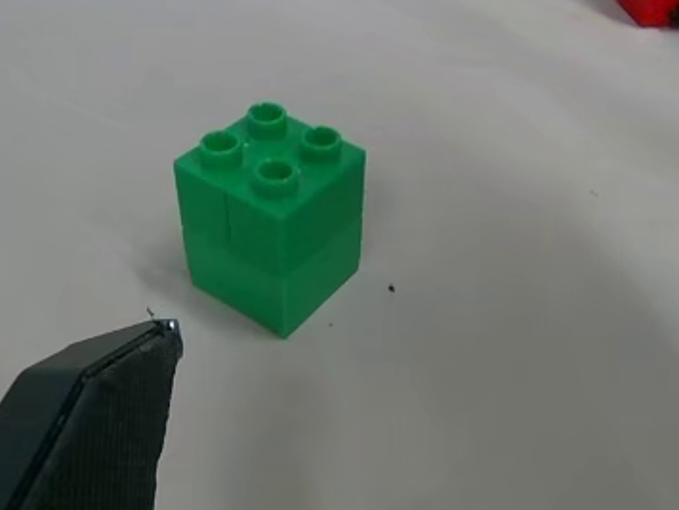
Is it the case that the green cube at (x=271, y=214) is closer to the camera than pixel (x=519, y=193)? yes
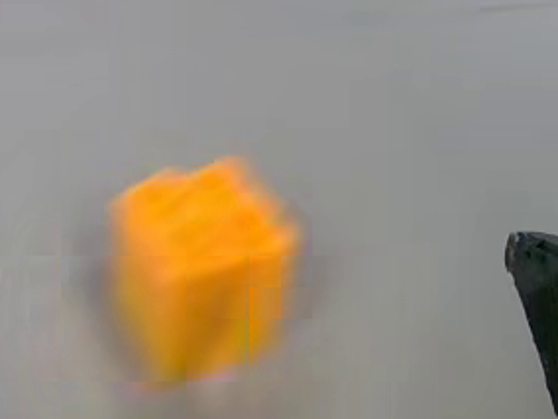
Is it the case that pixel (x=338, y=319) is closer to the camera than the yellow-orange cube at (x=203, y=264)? no
